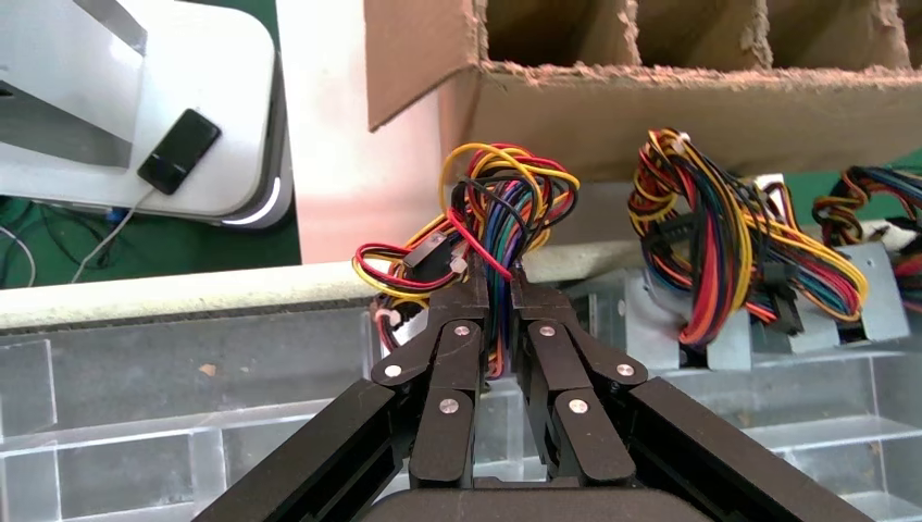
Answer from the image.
The phone at (194, 135) is at a depth of 917 mm.
From the image, the width of the phone at (194, 135) is estimated at 79 mm.
Lengthwise, the phone at (194, 135) comes in at around 163 mm.
